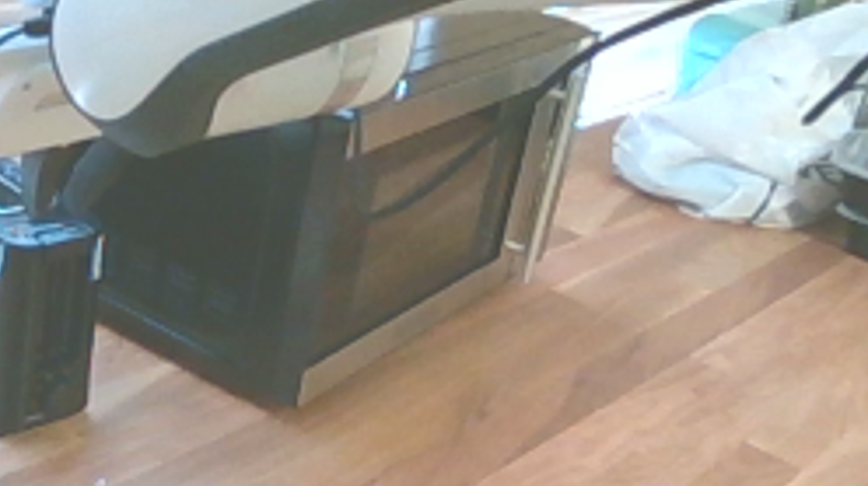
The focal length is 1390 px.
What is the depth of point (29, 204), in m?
0.871
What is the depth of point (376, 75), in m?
0.660
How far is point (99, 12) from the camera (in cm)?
58.7
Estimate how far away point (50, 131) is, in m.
0.781
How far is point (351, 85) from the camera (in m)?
0.654
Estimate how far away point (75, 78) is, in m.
0.605
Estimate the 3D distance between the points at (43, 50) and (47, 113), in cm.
4.2
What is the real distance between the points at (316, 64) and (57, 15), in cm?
11.7
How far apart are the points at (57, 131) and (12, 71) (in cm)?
6.7
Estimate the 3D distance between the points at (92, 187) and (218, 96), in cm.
31.2
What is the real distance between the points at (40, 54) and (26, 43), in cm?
1.1
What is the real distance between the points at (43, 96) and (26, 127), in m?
0.023
